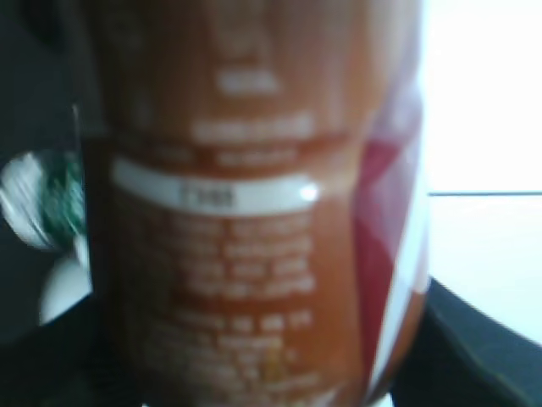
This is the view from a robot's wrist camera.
Q1. Please tell me the depth of the point at (x=454, y=24) as seen from the camera.
1) 20.6 centimetres 2) 13.0 centimetres 3) 32.8 centimetres 4) 52.0 centimetres
A1. 3

Q2. Where along the depth axis is the point at (x=22, y=253), counting from the camera?
1) 28.6 centimetres 2) 59.8 centimetres 3) 6.6 centimetres 4) 13.7 centimetres
A2. 1

Q3. Estimate, in the real 3D scene, the distance from the point at (x=23, y=43) to the point at (x=27, y=292).
1) 16.5 centimetres 2) 9.4 centimetres
A3. 1

Q4. Does the point at (x=23, y=43) fall at a range of less than 20 centimetres from the camera?
1) No 2) Yes
A4. 1

Q5. From the camera, how far is the point at (x=11, y=314)?
1) 54.2 centimetres 2) 27.8 centimetres 3) 105.5 centimetres
A5. 2

Q6. quick check: the point at (x=6, y=142) or the point at (x=27, y=292) closer to cam?
1) the point at (x=27, y=292) 2) the point at (x=6, y=142)
A6. 2

